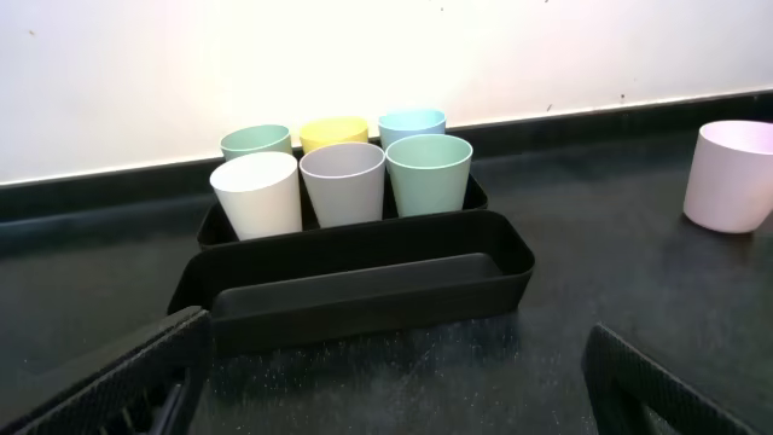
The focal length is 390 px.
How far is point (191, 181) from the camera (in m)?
0.490
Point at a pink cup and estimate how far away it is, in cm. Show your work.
Location: (731, 175)
Endpoints: (728, 121), (728, 232)
Apparent span = 232 - 121 = 111 px
Actual span: about 10.0 cm
Distance from the camera = focal length * actual span / apparent span = 390 * 10.0 / 111 = 35.1 cm
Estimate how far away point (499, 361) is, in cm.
25.6
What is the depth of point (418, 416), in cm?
23.0
